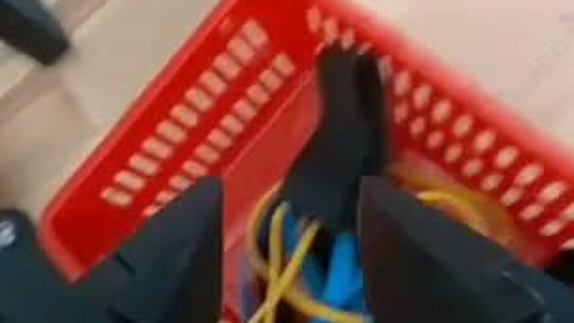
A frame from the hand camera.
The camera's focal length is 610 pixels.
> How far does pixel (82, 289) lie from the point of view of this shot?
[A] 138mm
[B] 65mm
[B]
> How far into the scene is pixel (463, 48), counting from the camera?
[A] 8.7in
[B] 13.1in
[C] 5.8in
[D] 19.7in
[A]
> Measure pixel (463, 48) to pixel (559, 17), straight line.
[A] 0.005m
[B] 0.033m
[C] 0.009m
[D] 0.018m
[B]
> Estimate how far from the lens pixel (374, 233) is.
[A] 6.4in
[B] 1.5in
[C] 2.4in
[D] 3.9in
[D]
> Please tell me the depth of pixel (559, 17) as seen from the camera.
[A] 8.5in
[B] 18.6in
[A]
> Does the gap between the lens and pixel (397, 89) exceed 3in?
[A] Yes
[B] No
[A]
